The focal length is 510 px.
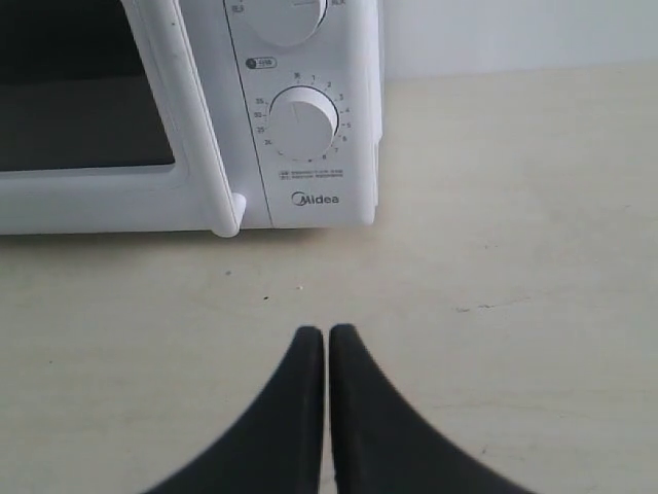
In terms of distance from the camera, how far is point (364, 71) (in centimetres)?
31.7

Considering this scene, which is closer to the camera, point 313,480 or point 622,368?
point 313,480

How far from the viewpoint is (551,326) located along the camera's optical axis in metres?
0.320

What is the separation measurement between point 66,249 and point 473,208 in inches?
13.64

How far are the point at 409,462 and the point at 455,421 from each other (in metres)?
0.232

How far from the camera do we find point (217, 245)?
1.374ft

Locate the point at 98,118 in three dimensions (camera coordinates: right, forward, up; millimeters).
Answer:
(-163, 363, 76)

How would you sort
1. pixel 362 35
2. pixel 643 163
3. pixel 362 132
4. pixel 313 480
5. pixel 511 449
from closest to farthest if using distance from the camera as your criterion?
pixel 313 480, pixel 511 449, pixel 362 35, pixel 362 132, pixel 643 163

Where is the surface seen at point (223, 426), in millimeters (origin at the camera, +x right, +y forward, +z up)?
(-59, 288, -114)

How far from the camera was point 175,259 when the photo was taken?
41.0 centimetres

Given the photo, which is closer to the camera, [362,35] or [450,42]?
[362,35]

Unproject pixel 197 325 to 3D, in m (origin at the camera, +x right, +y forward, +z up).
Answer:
(-0.090, 0.351, -0.069)

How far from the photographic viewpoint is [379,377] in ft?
0.297

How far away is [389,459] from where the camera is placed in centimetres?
6.6

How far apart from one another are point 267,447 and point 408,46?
0.616 m

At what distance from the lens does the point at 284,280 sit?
378 millimetres

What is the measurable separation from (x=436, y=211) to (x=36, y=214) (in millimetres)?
327

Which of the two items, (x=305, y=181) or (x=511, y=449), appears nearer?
(x=511, y=449)

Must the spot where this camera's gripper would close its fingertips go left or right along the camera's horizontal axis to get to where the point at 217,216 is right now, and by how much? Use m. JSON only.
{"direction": "left", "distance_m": 0.076}

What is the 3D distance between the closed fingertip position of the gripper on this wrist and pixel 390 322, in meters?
0.222

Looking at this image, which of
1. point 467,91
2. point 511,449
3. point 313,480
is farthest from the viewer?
point 467,91

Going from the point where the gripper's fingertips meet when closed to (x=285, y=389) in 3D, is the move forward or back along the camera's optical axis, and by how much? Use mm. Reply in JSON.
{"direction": "back", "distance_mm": 33}

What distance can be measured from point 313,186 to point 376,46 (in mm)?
109

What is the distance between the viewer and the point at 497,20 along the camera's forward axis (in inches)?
23.39

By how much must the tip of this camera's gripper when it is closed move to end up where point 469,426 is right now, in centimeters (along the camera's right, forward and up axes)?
(7.7, 15.3, -7.6)

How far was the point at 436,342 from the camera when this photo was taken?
0.320 m

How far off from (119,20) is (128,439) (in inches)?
9.77
